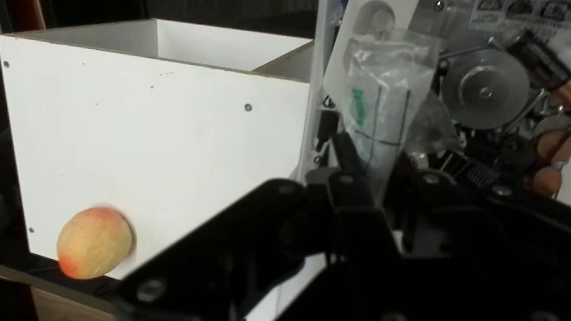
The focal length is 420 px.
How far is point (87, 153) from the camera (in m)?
0.482
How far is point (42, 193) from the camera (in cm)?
52.4
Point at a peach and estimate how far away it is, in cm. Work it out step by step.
Position in the image: (96, 235)
Edge pixels: (88, 209), (100, 275)
Apparent size = sqrt((100 - 88)^2 + (275 - 209)^2) = 67 px
Physical size: about 7.4 cm
Distance from the camera = focal length * physical size / apparent size = 420 * 7.4 / 67 = 46.4 cm
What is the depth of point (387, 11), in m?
0.214
